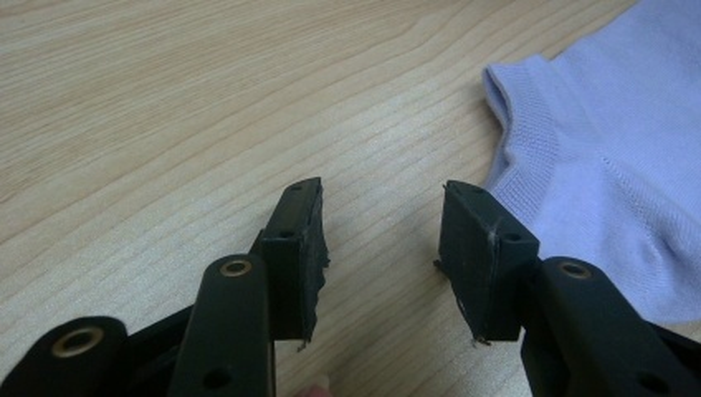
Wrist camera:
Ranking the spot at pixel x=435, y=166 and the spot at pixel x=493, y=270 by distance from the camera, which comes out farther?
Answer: the spot at pixel x=435, y=166
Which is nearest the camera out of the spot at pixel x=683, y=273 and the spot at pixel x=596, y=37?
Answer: the spot at pixel x=683, y=273
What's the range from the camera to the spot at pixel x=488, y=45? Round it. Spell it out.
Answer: fifteen centimetres
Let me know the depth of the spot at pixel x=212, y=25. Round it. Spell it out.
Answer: fifteen centimetres
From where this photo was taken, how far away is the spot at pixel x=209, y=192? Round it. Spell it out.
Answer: twelve centimetres
